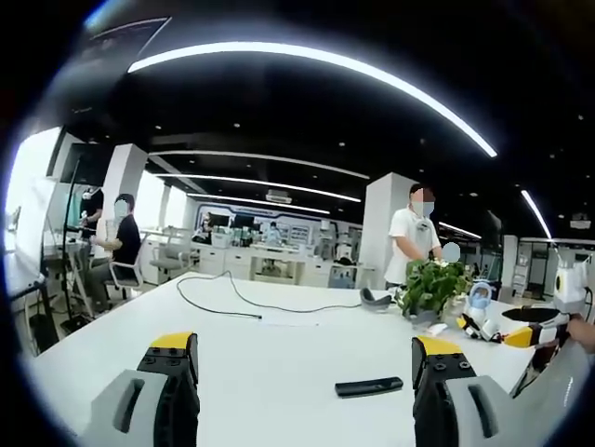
**Question:** Find a white table and give the pixel.
**Answer:** 260,363

**Question:** the depth at the white shirt? No need to be exact.
**Answer:** 1.5 m

**Question:** What's the distance from my viewpoint to the black remote control? No need to be exact.
**Answer:** 0.3 m

**Question:** Estimate the camera's range to the spot at 291,221. No need to be exact.
**Answer:** 5.5 m

**Question:** Which one's nearer, the spot at 200,275 or the spot at 428,273?
**Answer:** the spot at 428,273

**Question:** Looking at this photo, what's the depth of the potted plant? No need to be exact.
**Answer:** 0.7 m

